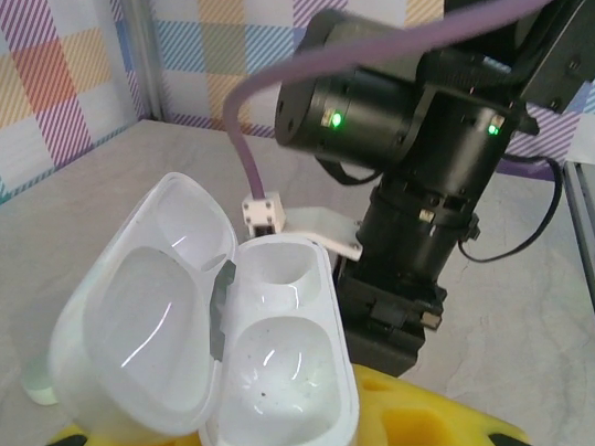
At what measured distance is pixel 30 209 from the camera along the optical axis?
1.834ft

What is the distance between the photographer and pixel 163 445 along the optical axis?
0.058 metres

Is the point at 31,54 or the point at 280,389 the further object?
the point at 31,54

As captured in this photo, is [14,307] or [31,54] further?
[31,54]

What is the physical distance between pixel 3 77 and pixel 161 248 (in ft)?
2.178

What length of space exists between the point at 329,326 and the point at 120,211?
540 millimetres

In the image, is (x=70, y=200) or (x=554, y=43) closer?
(x=554, y=43)

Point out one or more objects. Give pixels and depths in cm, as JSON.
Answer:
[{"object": "case", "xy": [273, 384], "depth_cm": 6.3}]

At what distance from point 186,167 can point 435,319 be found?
498 mm

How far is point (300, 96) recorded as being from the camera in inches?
7.97

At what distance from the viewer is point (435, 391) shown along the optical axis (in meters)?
0.343

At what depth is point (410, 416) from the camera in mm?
68

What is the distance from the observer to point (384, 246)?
25.0 centimetres

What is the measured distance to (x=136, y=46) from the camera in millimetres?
786

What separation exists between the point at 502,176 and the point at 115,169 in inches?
22.48

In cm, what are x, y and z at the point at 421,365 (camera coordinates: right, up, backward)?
(10.3, -11.9, -36.2)

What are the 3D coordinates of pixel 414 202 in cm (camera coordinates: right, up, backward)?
(6.3, 1.1, -23.6)

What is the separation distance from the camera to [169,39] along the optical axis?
790mm
